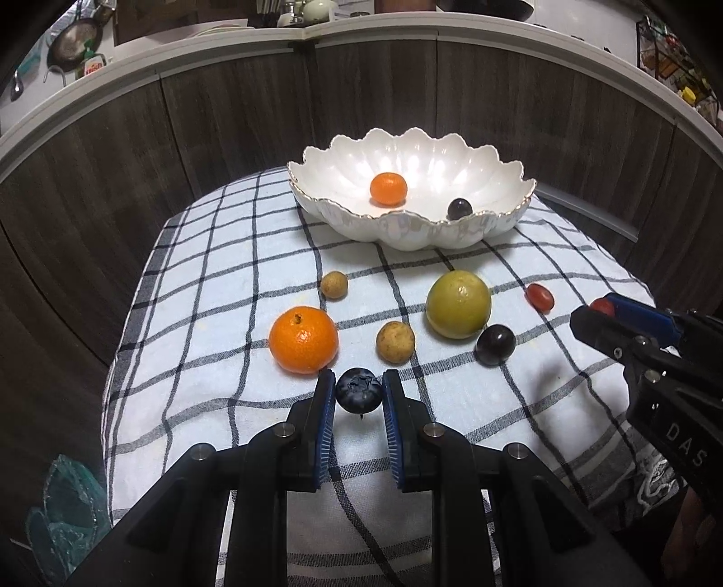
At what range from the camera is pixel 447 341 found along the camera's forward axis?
0.638ft

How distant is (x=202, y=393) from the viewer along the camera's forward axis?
171 millimetres

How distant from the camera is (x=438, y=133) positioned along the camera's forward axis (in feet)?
1.874

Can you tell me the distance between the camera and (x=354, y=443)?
0.148m

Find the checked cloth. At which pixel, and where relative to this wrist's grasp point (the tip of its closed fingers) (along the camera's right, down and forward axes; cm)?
[217, 343], offset (-11.3, -0.5, 7.3)

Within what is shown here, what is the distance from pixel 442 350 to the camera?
0.623 feet

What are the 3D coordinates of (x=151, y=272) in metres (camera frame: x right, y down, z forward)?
(-0.252, -0.042, 0.269)

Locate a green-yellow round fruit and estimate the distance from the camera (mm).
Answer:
(457, 304), 172 mm

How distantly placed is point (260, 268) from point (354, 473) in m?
0.207

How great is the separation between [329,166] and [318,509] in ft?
1.237

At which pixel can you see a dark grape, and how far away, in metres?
(460, 209), 0.278 metres

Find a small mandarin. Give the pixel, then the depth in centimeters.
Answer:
(389, 190), 30.2 centimeters

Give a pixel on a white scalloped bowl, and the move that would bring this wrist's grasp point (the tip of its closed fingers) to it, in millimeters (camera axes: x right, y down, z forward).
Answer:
(488, 163), offset (183, -236, 189)

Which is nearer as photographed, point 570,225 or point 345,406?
point 345,406

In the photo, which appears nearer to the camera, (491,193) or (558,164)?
(491,193)

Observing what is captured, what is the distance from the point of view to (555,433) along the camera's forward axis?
13.4 cm

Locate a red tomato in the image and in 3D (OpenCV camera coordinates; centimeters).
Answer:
(540, 297), at (15.6, -0.8, 20.1)

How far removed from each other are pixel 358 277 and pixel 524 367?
0.519 feet

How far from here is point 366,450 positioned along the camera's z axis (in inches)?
5.67

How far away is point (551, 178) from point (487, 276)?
0.501 m

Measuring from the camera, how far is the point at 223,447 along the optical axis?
0.146m

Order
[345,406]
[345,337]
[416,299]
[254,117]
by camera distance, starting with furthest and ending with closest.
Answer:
[254,117] → [416,299] → [345,337] → [345,406]

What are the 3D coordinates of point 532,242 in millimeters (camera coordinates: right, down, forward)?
(202, -74, 269)
